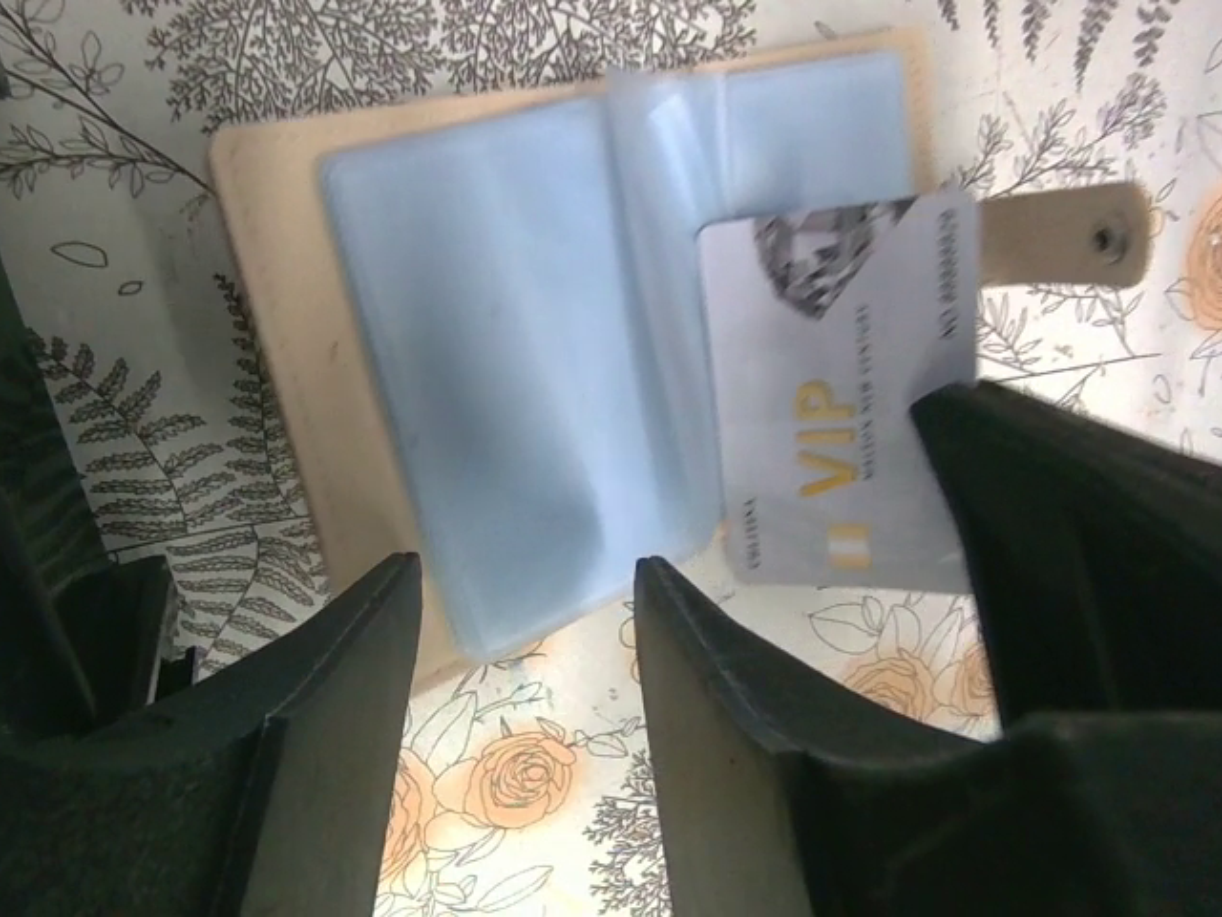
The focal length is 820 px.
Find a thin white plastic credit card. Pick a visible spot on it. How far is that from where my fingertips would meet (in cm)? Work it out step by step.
Where the fingertips would meet: pixel (528, 570), depth ~ 14.9 cm
Thin white plastic credit card: pixel (842, 287), depth ~ 16.6 cm
Forward = object depth - fingertip depth = 16.6 - 14.9 = 1.7 cm
Right of the fingertips ~ 6.4 cm
Down from the fingertips ~ -5.5 cm
Total distance = sqrt(forward**2 + right**2 + down**2) = sqrt(1.7**2 + 6.4**2 + (-5.5)**2) = 8.6 cm
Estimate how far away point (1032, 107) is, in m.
0.201
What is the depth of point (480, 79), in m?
0.156
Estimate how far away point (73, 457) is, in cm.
14.8
